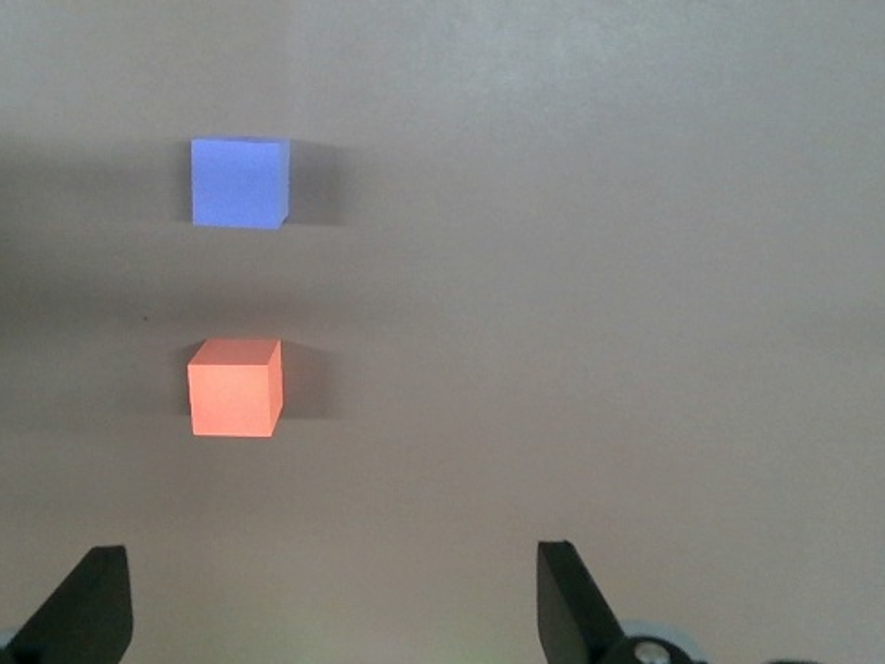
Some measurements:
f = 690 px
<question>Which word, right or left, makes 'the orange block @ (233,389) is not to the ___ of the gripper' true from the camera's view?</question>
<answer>Right</answer>
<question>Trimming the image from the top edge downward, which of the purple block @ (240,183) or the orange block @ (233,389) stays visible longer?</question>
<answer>The orange block</answer>
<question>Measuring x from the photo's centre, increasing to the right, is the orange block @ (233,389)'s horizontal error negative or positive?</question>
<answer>Negative</answer>
